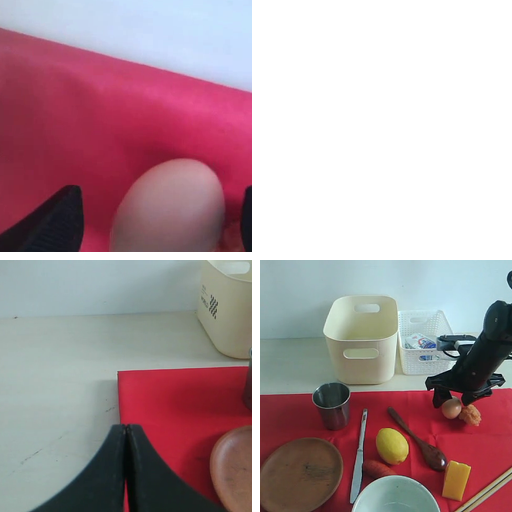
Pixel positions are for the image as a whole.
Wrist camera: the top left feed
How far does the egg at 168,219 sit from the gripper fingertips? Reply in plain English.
15mm.
